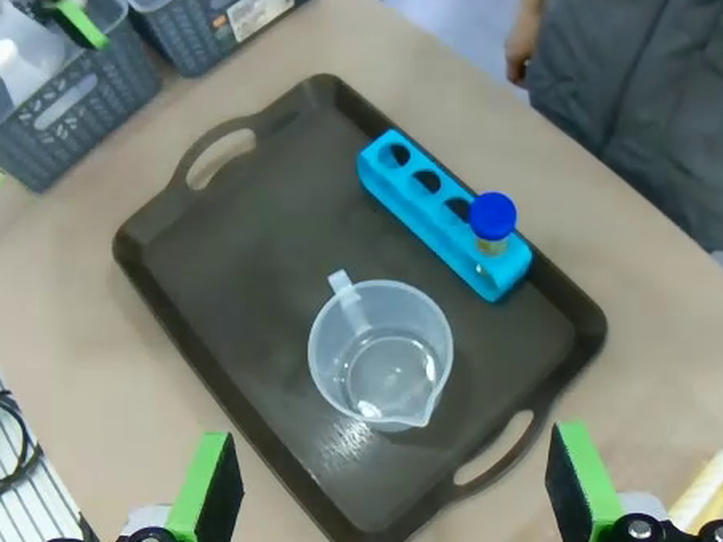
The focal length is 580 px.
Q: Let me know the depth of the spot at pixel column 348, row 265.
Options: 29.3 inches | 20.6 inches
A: 20.6 inches
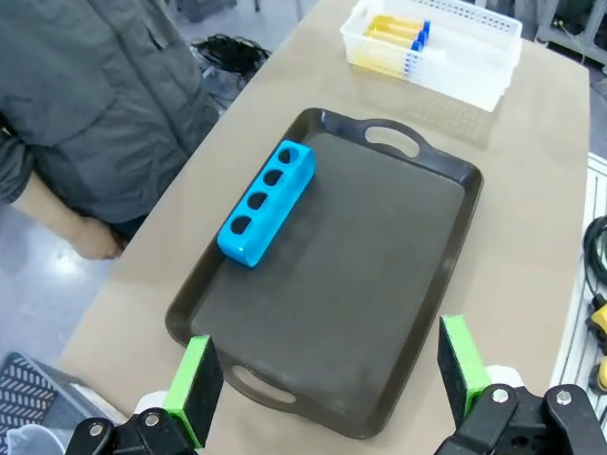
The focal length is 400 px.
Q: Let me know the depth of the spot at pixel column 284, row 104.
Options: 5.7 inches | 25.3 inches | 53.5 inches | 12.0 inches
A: 25.3 inches
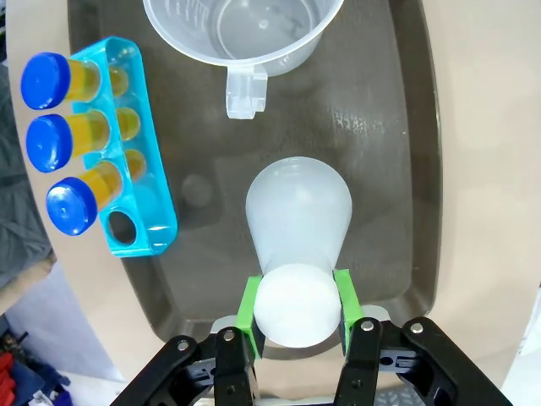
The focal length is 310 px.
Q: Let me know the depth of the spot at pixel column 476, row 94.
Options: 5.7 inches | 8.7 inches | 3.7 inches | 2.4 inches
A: 8.7 inches
